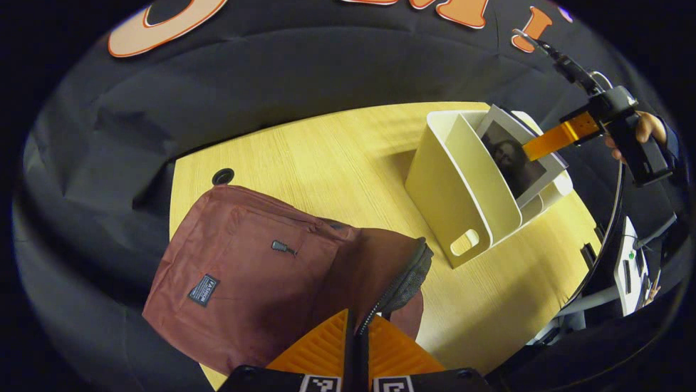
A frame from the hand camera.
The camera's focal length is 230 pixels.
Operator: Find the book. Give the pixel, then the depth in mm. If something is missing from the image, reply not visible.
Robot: column 513, row 162, 317 mm
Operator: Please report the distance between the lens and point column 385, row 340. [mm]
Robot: 91
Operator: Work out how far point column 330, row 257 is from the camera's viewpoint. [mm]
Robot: 314
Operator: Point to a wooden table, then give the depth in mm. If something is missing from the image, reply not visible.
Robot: column 323, row 162, 524 mm
